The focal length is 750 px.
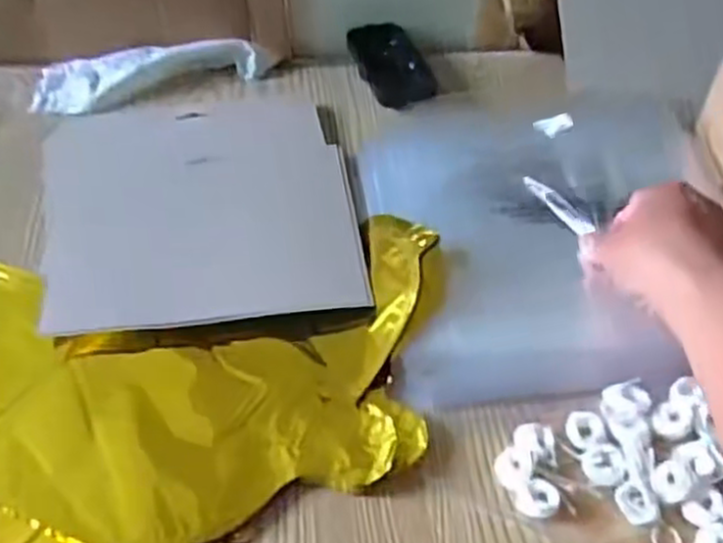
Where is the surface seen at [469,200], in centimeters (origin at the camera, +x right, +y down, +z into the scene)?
(7.6, -5.0, 53.1)

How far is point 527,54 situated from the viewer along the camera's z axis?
68.0 centimetres

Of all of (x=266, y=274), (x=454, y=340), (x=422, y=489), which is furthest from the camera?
(x=266, y=274)

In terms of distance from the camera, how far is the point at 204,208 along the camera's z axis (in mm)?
532

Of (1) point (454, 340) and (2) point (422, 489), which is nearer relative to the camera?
(2) point (422, 489)

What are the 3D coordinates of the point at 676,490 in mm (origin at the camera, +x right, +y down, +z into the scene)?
(156, 109, 375)

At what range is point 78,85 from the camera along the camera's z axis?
639 millimetres

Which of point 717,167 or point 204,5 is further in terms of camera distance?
point 204,5

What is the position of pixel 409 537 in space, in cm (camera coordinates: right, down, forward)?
(2.3, 12.9, 36.7)

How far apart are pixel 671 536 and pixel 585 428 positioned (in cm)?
6.5

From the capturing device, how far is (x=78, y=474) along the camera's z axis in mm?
388

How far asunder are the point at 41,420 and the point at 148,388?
0.058 metres

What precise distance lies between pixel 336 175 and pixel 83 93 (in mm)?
241

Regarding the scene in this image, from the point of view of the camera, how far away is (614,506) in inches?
14.67

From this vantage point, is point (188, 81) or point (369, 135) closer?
point (369, 135)

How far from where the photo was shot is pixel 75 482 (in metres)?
0.385

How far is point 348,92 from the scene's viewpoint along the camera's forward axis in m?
0.651

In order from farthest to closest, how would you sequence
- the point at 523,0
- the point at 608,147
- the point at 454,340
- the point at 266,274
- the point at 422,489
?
the point at 523,0 → the point at 608,147 → the point at 266,274 → the point at 454,340 → the point at 422,489

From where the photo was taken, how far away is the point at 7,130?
2.010ft

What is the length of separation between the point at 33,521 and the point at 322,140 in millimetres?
339

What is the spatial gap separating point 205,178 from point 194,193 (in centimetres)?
1.7

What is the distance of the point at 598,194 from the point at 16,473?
39.3 cm

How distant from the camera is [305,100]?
0.636m
